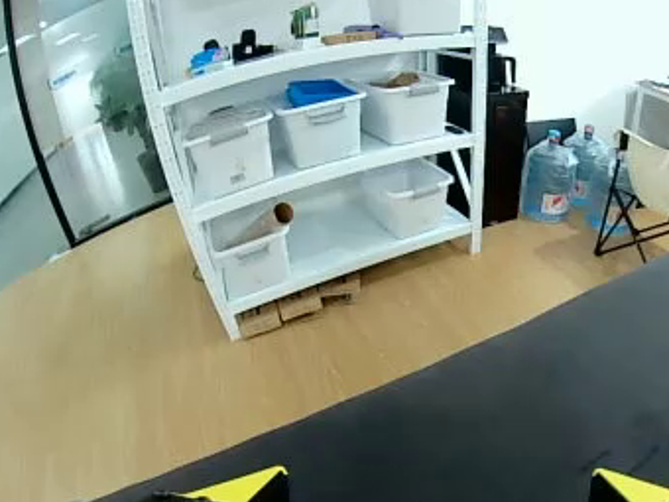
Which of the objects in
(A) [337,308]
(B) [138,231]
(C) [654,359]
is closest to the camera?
(C) [654,359]

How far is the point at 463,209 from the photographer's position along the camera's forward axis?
73.30 inches

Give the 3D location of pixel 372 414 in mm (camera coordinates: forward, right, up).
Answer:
(383, 34, -159)

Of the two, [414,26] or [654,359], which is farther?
[414,26]

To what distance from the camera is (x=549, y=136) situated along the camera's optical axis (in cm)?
177.8

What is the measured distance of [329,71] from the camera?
1636 millimetres

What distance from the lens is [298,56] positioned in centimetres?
121.0

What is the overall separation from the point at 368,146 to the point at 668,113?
2438 millimetres

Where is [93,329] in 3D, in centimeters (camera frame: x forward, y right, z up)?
(183.3, -125.4, -32.4)

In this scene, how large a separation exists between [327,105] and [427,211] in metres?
0.639

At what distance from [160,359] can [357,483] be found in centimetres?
147.7

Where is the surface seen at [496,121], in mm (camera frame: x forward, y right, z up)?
(1664, 675, 595)

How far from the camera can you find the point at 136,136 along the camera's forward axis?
2580mm

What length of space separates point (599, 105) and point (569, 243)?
1.082 m

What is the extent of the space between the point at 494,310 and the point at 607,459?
1.242 metres

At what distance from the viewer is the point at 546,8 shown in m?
1.744

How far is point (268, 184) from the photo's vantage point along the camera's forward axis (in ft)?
4.465

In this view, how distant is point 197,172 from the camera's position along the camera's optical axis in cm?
127.5

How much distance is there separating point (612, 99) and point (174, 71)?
95.48 inches

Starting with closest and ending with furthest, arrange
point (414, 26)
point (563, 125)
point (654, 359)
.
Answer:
1. point (654, 359)
2. point (414, 26)
3. point (563, 125)

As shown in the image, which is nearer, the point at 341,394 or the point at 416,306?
the point at 341,394

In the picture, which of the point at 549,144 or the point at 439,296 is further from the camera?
the point at 549,144

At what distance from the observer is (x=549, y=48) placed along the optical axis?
1.861 m
